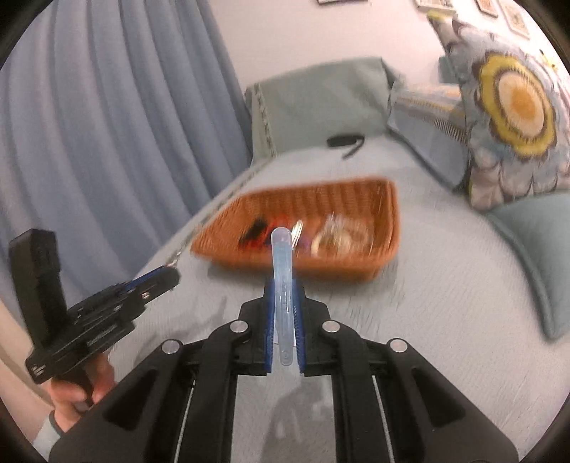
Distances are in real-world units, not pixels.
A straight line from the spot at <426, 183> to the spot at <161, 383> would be 55.2 cm long.
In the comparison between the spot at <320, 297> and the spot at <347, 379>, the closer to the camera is the spot at <347, 379>.
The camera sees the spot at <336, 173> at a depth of 59.4 cm.
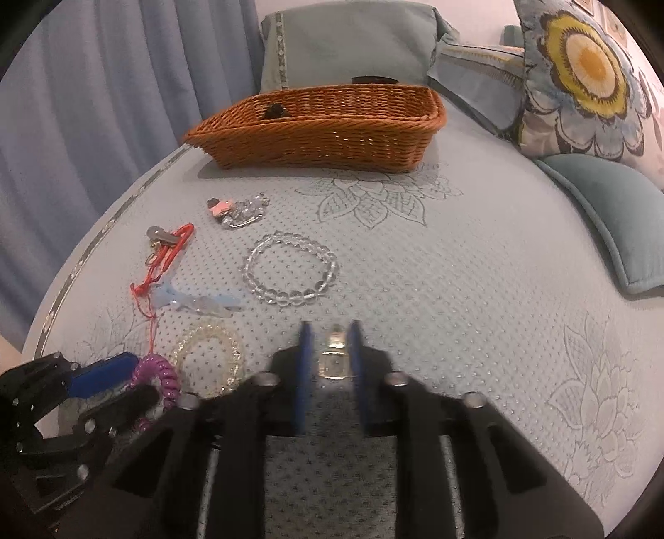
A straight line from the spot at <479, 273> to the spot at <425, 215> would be 6.4 cm long.
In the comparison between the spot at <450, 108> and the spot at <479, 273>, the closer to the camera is the spot at <479, 273>.
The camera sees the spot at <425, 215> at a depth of 18.4 cm.
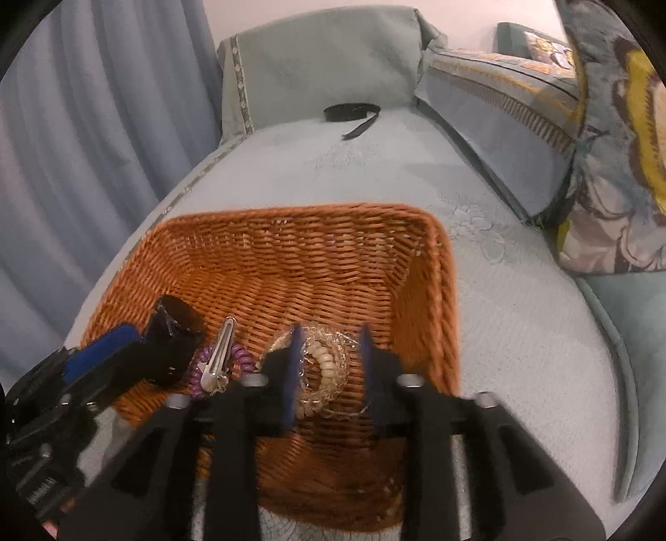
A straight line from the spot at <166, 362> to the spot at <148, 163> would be 70.4 cm long.
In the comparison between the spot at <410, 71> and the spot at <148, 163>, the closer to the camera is the spot at <148, 163>.
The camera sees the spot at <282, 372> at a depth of 8.4 cm.
